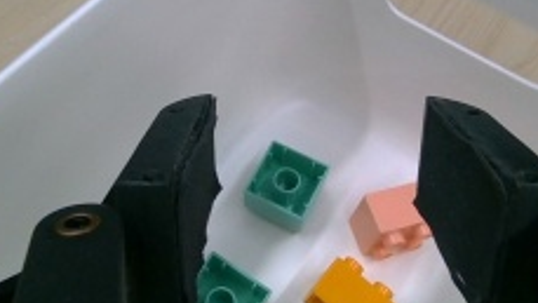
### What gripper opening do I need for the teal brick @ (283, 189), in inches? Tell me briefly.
The true width of the teal brick @ (283, 189) is 1.2 in.

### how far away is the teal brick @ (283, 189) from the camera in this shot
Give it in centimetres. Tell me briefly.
The distance from the camera to the teal brick @ (283, 189) is 25.0 cm.

